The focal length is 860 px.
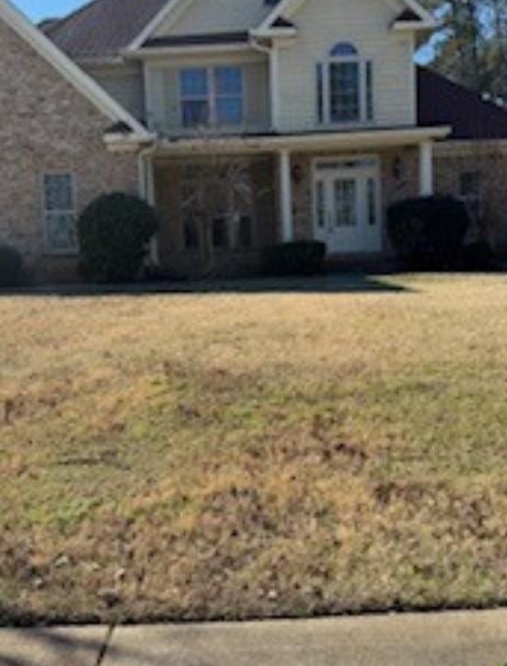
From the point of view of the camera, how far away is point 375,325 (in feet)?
32.8

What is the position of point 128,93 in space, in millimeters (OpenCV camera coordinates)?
(-3371, -6432, 22821)

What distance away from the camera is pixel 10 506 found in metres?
5.17

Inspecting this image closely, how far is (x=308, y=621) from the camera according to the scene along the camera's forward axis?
3903 mm

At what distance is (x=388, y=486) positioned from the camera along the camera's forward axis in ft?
17.4

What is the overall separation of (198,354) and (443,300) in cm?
543

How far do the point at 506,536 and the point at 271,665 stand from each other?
172cm

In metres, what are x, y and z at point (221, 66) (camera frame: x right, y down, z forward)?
(-0.84, -6.99, 22.26)

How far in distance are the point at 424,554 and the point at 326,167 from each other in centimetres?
1893

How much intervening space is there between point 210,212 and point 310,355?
45.5ft

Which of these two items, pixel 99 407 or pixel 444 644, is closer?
pixel 444 644

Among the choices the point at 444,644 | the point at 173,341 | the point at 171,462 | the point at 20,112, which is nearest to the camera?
the point at 444,644

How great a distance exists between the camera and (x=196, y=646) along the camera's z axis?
369 cm

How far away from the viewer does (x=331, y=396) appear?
694 cm

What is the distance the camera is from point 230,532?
15.7 feet

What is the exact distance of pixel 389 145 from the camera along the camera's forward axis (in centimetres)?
2201

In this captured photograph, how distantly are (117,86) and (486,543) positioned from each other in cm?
2048

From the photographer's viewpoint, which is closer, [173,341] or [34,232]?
[173,341]

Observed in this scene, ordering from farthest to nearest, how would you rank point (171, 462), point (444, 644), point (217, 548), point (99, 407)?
1. point (99, 407)
2. point (171, 462)
3. point (217, 548)
4. point (444, 644)

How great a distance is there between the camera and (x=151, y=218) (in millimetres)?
18595

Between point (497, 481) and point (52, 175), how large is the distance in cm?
1664

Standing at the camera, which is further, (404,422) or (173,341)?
(173,341)

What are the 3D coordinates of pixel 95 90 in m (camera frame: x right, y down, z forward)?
(-3.58, -5.51, 19.27)
